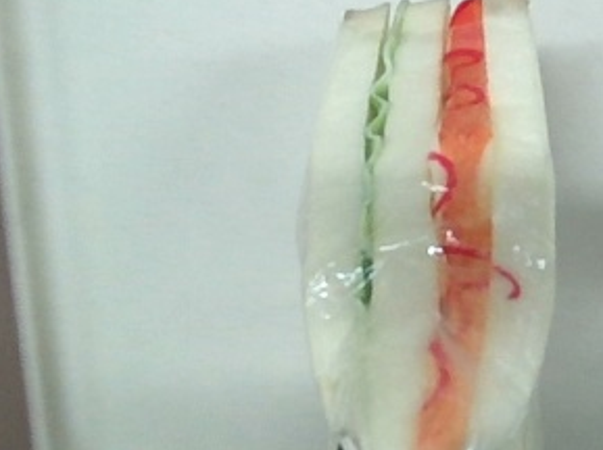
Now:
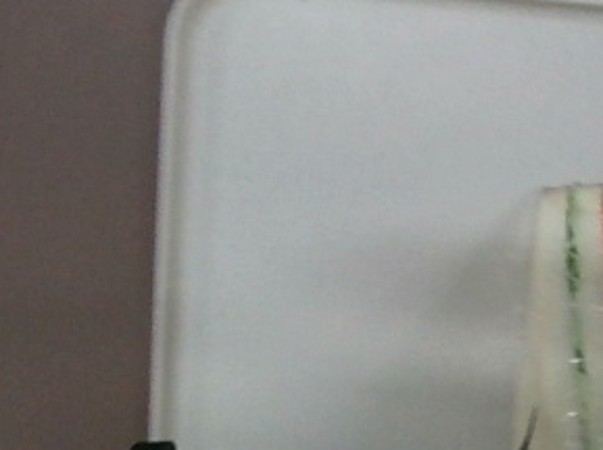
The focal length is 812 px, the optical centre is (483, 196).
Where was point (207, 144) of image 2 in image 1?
[42, 11]
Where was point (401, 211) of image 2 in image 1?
[299, 70]
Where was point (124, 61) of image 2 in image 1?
out of view
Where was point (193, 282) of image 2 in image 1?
[50, 191]
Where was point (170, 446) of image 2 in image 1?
on the gripper
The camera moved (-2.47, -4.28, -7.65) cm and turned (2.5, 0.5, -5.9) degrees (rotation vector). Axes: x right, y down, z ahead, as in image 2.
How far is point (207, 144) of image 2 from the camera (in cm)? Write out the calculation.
Match in image 1: (42, 11)
Lens distortion: small
Corrected for the turn = (42, 11) rotated by (-2.5, -0.5, 5.9) degrees = (57, 3)
Parallax in x = 57 - 207 = -150 px
Pixels from centre = 57 - 483 = -426 px
Depth = (focal length × move right - pixels from centre × move ahead) / parallax = (812 × (-2.47) - (-426) × (-7.65)) / (-150) = (-2005.64 - 3258.9) / (-150) = -5264.54 / (-150) = 35.1 cm
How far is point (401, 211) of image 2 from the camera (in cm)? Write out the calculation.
Match in image 1: (299, 70)
Lens distortion: small
Corrected for the turn = (299, 70) rotated by (-2.5, -0.5, 5.9) degrees = (305, 87)
Parallax in y = 87 - 211 = -124 px
Pixels from centre = 87 - 196 = -109 px
Depth = (focal length × move down - pixels from centre × move ahead) / parallax = (812 × (-4.28) - (-109) × (-7.65)) / (-124) = (-3475.36 - 833.85) / (-124) = -4309.21 / (-124) = 34.8 cm
